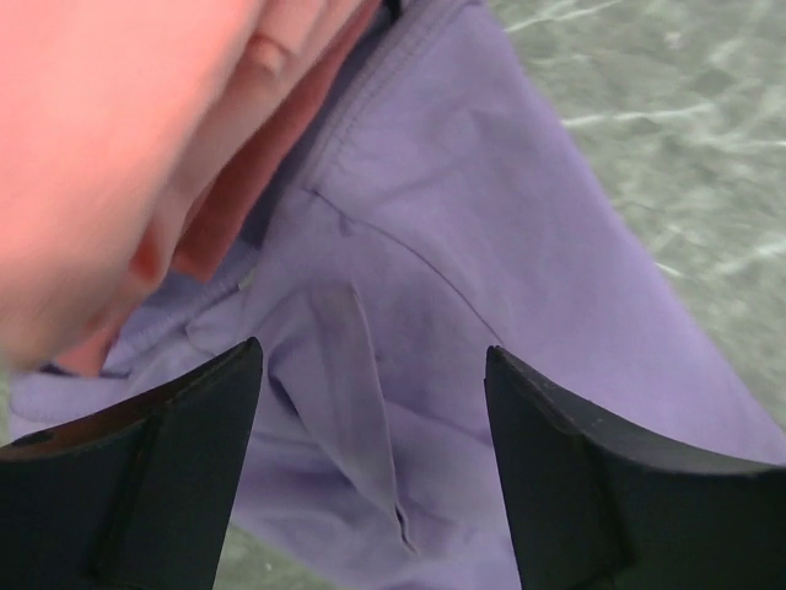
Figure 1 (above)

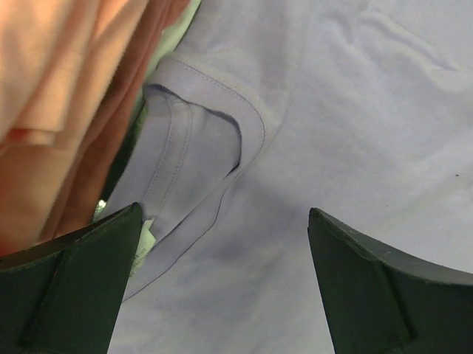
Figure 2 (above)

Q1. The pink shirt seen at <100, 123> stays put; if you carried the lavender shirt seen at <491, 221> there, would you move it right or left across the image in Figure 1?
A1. left

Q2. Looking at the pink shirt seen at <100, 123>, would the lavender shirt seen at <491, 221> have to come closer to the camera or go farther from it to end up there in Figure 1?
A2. closer

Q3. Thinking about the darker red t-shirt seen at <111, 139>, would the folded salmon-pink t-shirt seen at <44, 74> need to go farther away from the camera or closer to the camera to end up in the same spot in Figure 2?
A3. farther

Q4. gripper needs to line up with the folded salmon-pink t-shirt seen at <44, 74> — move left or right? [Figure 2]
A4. left

